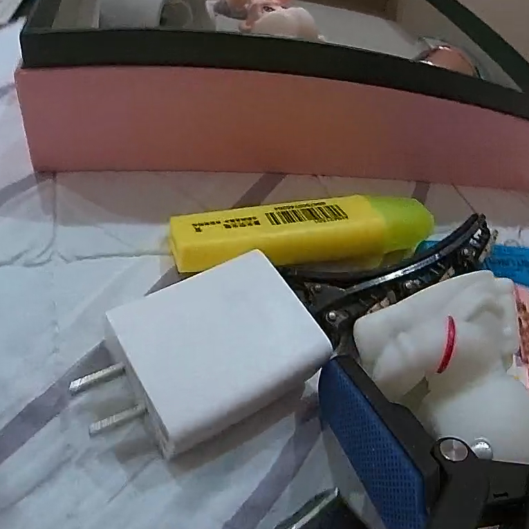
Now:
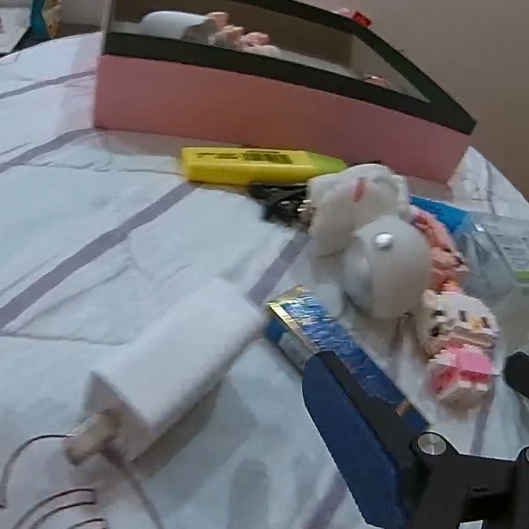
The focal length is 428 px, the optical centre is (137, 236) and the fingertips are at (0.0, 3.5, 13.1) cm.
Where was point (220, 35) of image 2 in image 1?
out of view
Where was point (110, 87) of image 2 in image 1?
[44, 117]
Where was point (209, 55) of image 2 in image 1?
[196, 47]
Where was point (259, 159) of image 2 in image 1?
[295, 219]
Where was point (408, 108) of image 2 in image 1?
[494, 103]
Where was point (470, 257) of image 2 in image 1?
out of view
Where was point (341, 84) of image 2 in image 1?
[404, 73]
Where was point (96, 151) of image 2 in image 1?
[34, 224]
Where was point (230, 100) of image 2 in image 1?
[242, 114]
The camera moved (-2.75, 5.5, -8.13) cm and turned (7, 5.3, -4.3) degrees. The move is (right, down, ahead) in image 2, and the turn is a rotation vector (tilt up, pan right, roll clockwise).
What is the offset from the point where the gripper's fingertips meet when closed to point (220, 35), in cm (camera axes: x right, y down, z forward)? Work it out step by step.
In image 1: out of view, so can't triangulate
Depth by eye ≈ 28.4 cm
Right of the camera ≈ 6.0 cm
Down from the camera ≈ -14.7 cm
From the fingertips = (right, down, depth) − fingertips = (6.0, -14.7, 28.4) − (0.0, 3.5, 13.1) = (6.0, -18.2, 15.3) cm
Is that point where the fingertips would close? no
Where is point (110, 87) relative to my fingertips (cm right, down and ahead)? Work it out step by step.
In image 1: (44, 117)
Lens distortion: small
Without the rotation = (44, 117) rotated by (-7, -5.3, 4.3) degrees = (12, 162)
Parallax in x = 12 − 110 = -98 px
Pixels from centre = 12 − 137 = -125 px
Depth = (focal length × move right − pixels from centre × move ahead) / parallax = (428 × (-2.75) − (-125) × (-8.13)) / (-98) = (-1177 − 1016.25) / (-98) = -2193.25 / (-98) = 22.4 cm
Right of the camera ≈ -1.5 cm
Down from the camera ≈ -8.2 cm
From the fingertips = (right, down, depth) − fingertips = (-1.5, -8.2, 22.4) − (0.0, 3.5, 13.1) = (-1.5, -11.7, 9.3) cm
Is that point where the fingertips would close? no
